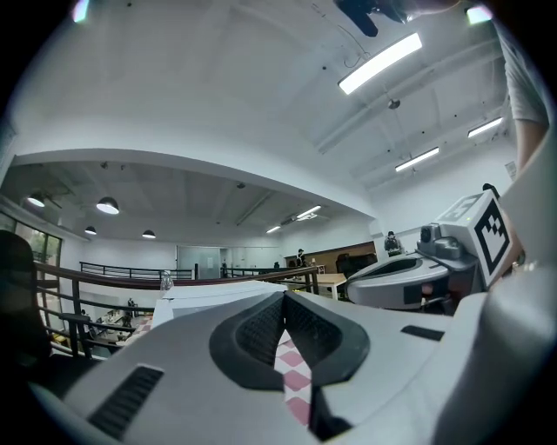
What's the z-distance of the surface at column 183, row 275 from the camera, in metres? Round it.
Around 4.67 m.
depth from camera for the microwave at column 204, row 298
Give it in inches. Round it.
Around 14 in.
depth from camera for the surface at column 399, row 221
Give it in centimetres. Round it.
The depth is 344 cm.
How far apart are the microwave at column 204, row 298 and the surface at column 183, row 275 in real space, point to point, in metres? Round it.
Close to 6.13 m.
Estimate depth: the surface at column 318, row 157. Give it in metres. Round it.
The camera is 2.63 m from the surface at column 318, row 157.
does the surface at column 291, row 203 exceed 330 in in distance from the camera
nope
